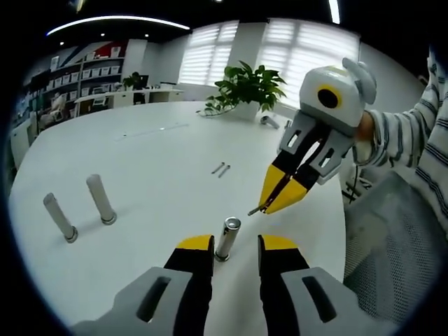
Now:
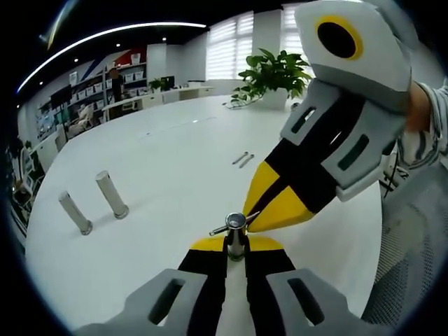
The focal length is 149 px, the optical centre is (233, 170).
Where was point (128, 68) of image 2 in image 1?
[106, 61]
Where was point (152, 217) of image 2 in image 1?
[142, 222]
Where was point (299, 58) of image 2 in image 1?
[276, 74]
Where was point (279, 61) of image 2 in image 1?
[256, 75]
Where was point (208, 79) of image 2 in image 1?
[179, 82]
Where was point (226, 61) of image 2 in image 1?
[201, 66]
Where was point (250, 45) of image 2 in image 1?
[228, 54]
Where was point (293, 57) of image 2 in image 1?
[271, 72]
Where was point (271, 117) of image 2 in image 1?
[241, 129]
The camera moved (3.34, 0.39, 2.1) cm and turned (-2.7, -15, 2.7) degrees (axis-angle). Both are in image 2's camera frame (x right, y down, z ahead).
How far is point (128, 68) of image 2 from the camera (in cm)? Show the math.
Same point in image 1: (106, 61)
Lens distortion: too large to triangulate
Estimated depth ≈ 293.8 cm
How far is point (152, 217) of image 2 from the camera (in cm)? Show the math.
Same point in image 1: (142, 222)
Lens distortion: too large to triangulate
Estimated depth ≈ 16.0 cm
